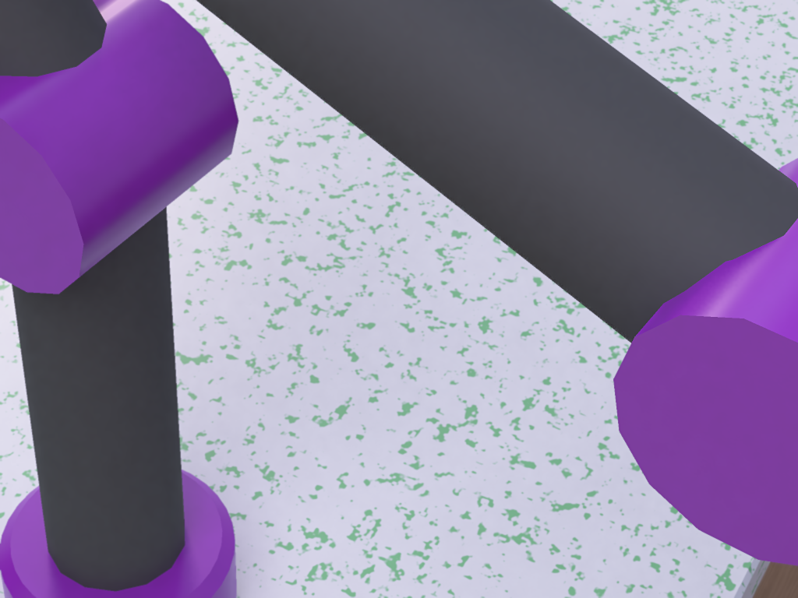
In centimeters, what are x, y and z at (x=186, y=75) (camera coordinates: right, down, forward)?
(-5.4, -5.7, 47.9)

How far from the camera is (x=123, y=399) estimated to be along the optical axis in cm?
52.7

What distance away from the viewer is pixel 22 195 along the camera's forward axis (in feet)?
1.512

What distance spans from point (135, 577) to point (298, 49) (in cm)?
25.6

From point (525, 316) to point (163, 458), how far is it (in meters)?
0.218

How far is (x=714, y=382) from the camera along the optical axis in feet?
1.102

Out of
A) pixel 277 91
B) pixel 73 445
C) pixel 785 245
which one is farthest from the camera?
pixel 277 91

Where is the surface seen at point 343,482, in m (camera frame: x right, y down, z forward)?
(-0.020, 0.065, 0.665)

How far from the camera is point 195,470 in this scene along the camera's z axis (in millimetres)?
666

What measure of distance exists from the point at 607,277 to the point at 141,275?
0.184m

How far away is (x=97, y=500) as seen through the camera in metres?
0.553

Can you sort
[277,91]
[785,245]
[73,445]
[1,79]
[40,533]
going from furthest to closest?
[277,91]
[40,533]
[73,445]
[1,79]
[785,245]

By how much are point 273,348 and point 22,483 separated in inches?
4.36

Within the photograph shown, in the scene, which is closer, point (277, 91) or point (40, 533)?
point (40, 533)

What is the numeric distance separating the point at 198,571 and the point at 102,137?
180 mm

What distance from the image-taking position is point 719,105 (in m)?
0.837

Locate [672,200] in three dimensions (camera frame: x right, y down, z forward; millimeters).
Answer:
(50, -18, 346)

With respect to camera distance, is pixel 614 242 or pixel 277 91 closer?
pixel 614 242

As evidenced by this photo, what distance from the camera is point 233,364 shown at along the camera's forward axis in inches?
27.77

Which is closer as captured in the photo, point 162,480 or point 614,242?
point 614,242

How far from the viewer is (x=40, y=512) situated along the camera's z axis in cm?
60.3

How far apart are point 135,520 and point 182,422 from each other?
12.2cm

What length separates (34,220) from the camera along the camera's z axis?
46.4 cm
